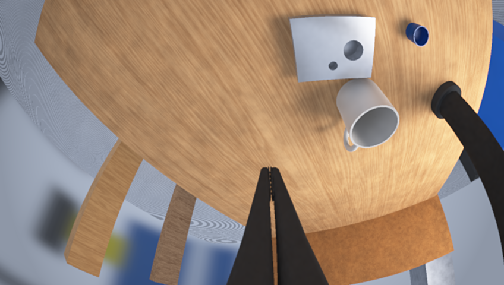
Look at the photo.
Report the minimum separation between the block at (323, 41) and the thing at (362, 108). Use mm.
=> 11
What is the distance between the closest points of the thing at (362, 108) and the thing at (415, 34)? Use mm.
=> 99
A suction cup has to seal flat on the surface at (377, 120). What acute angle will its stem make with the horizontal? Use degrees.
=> 0
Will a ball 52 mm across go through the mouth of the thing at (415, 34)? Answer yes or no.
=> no
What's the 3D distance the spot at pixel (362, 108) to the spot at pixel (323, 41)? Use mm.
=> 102
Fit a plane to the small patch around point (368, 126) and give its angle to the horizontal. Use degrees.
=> 90
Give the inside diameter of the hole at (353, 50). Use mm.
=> 31
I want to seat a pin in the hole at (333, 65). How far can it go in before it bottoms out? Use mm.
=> 12
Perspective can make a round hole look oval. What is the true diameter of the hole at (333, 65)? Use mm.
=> 14
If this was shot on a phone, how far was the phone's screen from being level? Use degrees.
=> 47
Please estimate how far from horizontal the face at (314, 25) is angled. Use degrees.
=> 0
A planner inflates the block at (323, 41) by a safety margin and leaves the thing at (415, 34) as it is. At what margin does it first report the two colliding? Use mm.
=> 70
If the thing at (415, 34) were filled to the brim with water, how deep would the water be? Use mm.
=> 17
